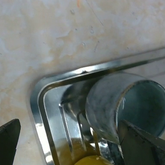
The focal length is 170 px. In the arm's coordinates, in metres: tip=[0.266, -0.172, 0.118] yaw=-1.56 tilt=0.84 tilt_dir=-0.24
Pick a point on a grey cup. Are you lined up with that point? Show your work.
Grey cup: at (124, 107)
Going straight down, the gripper lands at: (50, 111)
Gap right in the image ≈ 0.116 m
Gap up in the image ≈ 0.004 m
Image right, in the arm's axes = (cos(yaw), sin(yaw)) = (cos(-1.56), sin(-1.56)) = (0.011, -1.000)
Image up, in the arm's axes = (-sin(yaw), cos(yaw)) = (1.000, 0.011)
Move = gap right × image right + gap up × image up = 0.116 × (0.011, -1.000) + 0.004 × (1.000, 0.011) = (0.005, -0.116) m
New position = tip + move = (0.266, -0.172) + (0.005, -0.116) = (0.271, -0.288) m
Distance to move = √(0.005² + (-0.116)²) = 0.116 m
Lined up (within 0.02 m)? 0.116 ≥ 0.02, so no
